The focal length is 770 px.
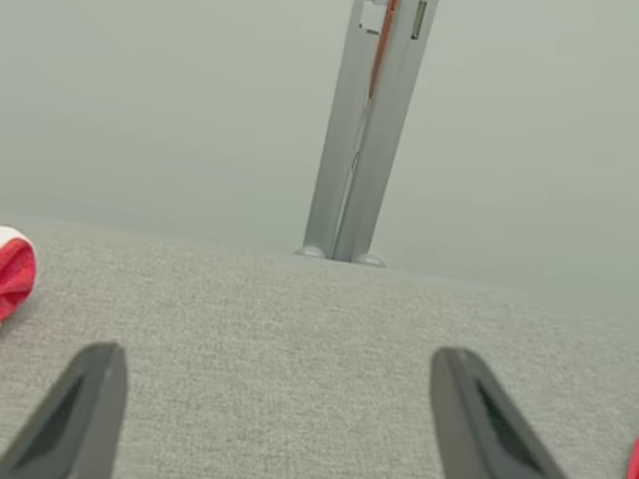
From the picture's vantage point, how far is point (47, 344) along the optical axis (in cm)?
32.4

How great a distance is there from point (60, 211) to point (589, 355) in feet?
1.794

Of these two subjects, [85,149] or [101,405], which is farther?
[85,149]

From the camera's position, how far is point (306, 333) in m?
0.380

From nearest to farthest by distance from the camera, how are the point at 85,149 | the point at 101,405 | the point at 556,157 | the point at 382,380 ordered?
the point at 101,405 < the point at 382,380 < the point at 85,149 < the point at 556,157

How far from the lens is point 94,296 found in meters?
0.373

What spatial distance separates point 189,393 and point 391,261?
21.83 inches

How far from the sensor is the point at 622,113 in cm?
81.6

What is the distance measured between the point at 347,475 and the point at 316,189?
53.8 centimetres

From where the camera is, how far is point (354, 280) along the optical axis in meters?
0.458

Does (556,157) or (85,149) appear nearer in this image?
(85,149)

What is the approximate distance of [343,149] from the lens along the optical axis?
0.794 meters

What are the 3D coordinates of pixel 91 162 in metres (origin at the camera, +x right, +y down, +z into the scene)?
(-0.227, -0.077, 0.762)

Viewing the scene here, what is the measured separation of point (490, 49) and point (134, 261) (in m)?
0.476

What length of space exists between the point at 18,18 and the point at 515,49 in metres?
0.466

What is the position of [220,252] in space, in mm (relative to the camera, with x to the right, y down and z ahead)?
(-62, 8, 476)

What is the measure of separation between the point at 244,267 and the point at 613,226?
21.61 inches

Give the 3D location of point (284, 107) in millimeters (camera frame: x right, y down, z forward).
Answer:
(-35, -127, 768)

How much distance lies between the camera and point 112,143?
0.757 meters

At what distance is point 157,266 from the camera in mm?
425

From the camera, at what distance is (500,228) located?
85.0 centimetres

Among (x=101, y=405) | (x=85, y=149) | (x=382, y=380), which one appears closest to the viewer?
(x=101, y=405)
